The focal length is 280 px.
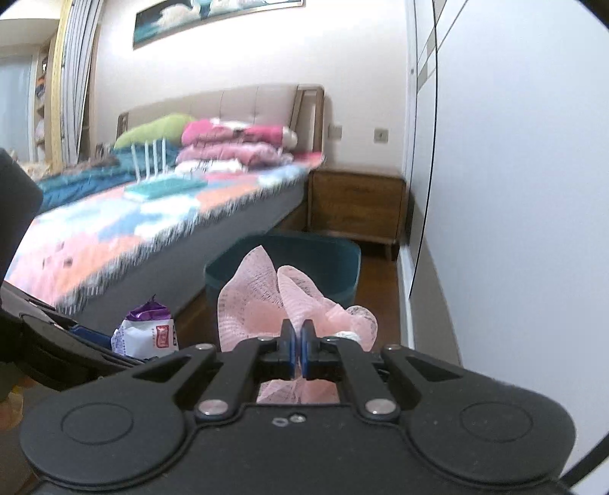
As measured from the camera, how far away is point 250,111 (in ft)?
5.113

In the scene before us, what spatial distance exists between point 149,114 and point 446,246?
2.185 meters

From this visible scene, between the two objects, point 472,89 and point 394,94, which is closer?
point 472,89

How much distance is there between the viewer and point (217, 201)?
27.59 inches

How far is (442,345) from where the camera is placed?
18.22 inches

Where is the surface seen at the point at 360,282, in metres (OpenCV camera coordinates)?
(0.261, 0.106, 1.267)

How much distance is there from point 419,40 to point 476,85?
3.679ft

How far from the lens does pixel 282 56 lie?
1452 millimetres

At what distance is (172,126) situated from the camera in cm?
147.8

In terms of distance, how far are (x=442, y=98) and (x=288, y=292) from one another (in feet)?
2.451

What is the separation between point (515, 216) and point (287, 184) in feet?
3.146

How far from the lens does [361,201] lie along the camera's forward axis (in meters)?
1.366

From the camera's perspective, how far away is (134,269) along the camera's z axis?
0.423 m

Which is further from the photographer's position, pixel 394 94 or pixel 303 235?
pixel 394 94

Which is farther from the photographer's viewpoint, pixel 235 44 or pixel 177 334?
pixel 235 44

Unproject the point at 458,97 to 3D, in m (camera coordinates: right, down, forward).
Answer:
(0.335, -0.346, 0.467)

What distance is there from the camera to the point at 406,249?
135.9 cm

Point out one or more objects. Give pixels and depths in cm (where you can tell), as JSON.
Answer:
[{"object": "white wardrobe wall", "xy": [494, 190], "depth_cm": 31.7}, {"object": "crumpled pink mesh cloth", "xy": [266, 301]}, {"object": "bin", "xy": [342, 262], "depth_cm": 51.1}]
